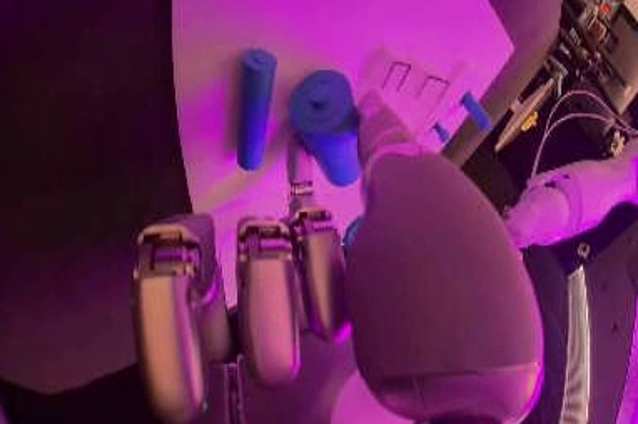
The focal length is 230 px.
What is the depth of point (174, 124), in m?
0.082
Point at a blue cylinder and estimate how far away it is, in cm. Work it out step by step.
Position in the image: (254, 106)
Endpoints: (244, 168), (261, 49)
Span in the image = sqrt((261 - 244)**2 + (168 - 49)**2) = 120 px
Physical span ~ 4.8 cm
Depth = focal length * physical span / span in the image = 230 * 4.8 / 120 = 9.2 cm
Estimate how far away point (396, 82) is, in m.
0.141
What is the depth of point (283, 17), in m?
0.081
